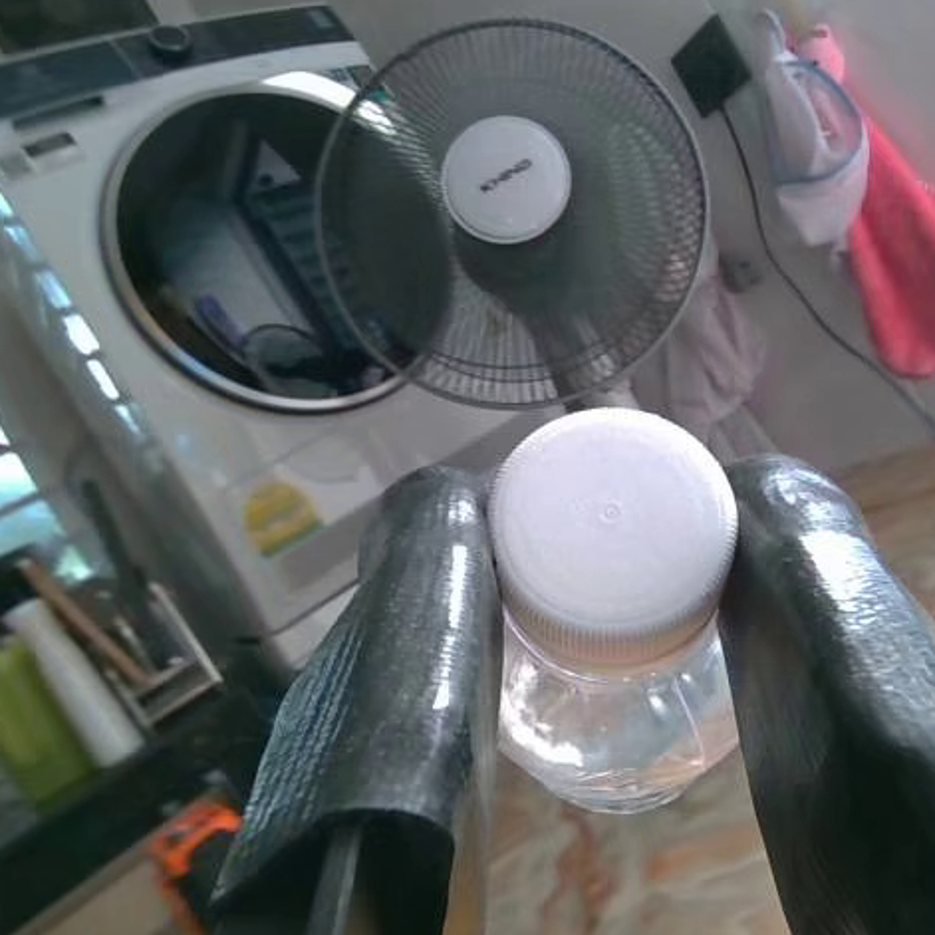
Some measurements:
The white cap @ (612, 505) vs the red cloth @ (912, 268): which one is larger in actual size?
red cloth
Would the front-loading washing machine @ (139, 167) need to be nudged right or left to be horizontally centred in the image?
right
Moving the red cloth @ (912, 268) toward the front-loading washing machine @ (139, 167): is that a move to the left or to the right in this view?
left
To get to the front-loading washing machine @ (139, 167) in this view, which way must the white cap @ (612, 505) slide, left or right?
left
